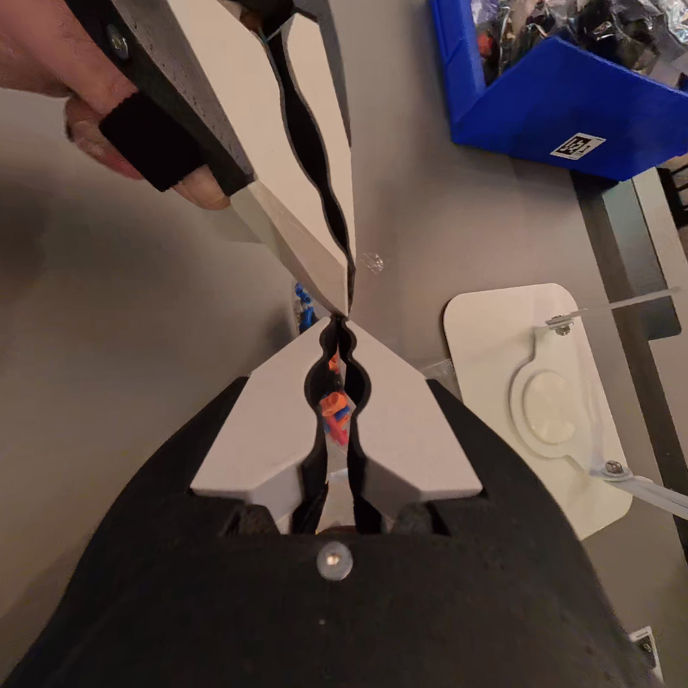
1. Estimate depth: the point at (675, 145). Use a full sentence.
The point at (675, 145) lies at roughly 33.1 centimetres from the camera.
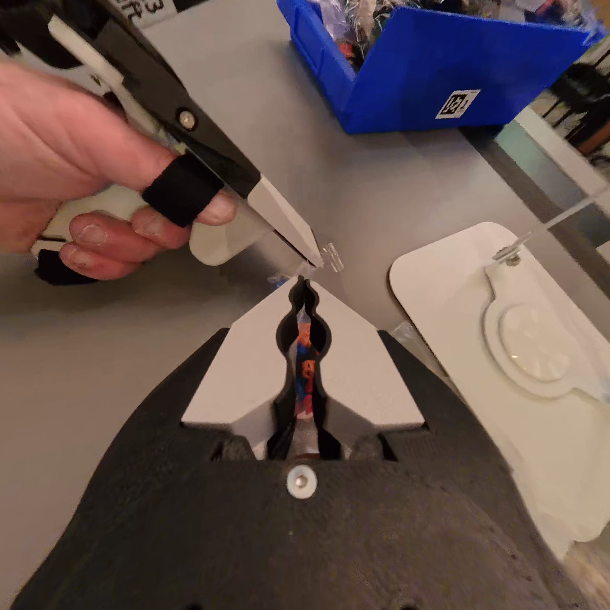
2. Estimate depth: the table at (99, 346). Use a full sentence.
The table at (99, 346) lies at roughly 15.3 centimetres from the camera.
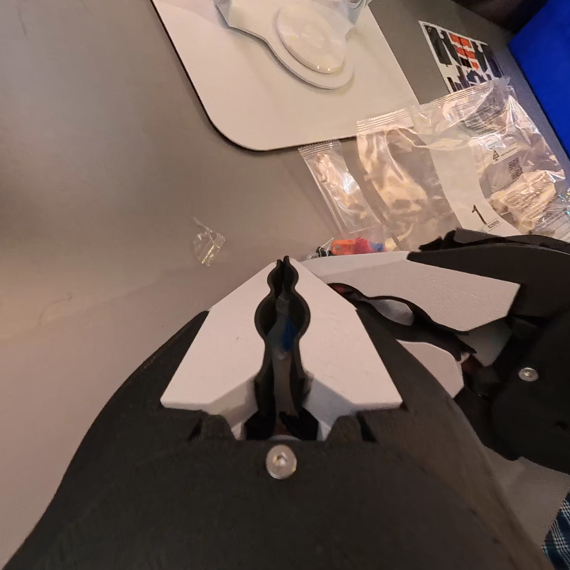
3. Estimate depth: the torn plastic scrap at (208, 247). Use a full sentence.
The torn plastic scrap at (208, 247) lies at roughly 14.5 centimetres from the camera.
